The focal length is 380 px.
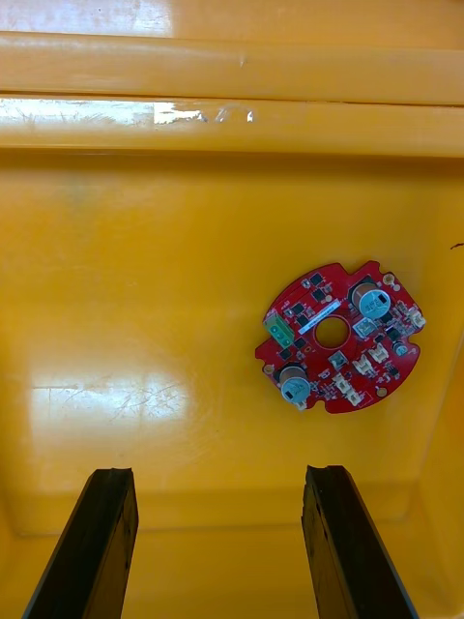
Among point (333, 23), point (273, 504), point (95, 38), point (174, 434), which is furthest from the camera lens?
point (273, 504)

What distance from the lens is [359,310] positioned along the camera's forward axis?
20.9 cm

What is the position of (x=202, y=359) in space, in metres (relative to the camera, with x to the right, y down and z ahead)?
(-0.012, 0.035, 0.227)

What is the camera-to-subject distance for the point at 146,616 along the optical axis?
249 millimetres

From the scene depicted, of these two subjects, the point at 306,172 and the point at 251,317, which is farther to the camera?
the point at 251,317

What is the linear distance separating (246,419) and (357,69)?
200mm

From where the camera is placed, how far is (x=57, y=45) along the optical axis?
0.361ft

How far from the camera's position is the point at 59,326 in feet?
0.699

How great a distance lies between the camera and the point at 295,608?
255 mm

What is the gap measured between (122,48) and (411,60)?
3.44 inches

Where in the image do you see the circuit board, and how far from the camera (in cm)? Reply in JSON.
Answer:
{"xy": [338, 336], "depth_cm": 22.0}

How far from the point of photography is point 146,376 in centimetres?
22.9

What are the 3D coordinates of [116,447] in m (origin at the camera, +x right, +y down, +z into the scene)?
(-0.070, 0.097, 0.250)

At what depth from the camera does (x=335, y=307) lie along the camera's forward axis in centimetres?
21.1

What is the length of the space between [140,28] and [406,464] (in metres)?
0.310

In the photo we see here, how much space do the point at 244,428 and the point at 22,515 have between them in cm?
17.4

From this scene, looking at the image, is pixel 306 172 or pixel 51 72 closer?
pixel 51 72

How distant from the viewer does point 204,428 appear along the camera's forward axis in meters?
0.248
